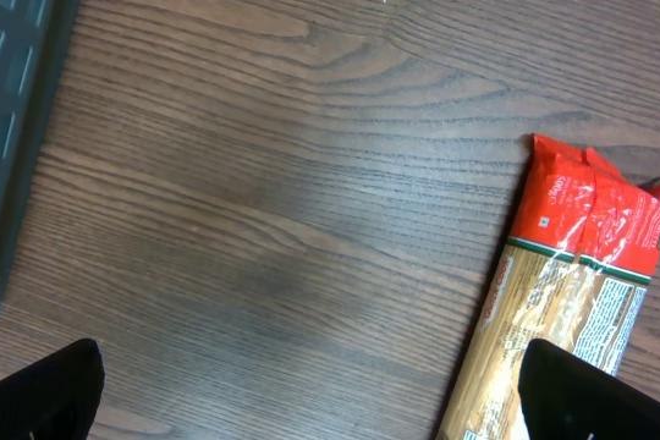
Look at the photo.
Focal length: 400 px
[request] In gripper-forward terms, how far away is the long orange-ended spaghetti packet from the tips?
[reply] 4.5 inches
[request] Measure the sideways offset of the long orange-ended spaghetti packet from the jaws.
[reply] right 6.2 inches
